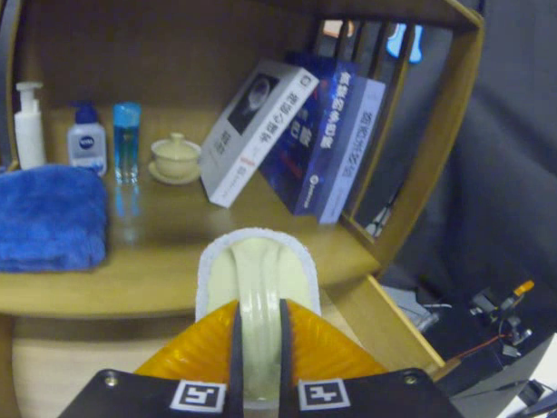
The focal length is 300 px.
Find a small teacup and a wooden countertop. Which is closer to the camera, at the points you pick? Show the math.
Small teacup: at (176, 156), depth ≈ 41.6 cm
Wooden countertop: at (149, 279), depth ≈ 27.5 cm
Compare the depths: 27.5 < 41.6
Closer: wooden countertop
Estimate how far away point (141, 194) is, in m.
0.412
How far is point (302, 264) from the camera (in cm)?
16.4
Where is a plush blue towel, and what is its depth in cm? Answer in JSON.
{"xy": [32, 220], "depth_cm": 22.4}
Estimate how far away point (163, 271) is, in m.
0.291
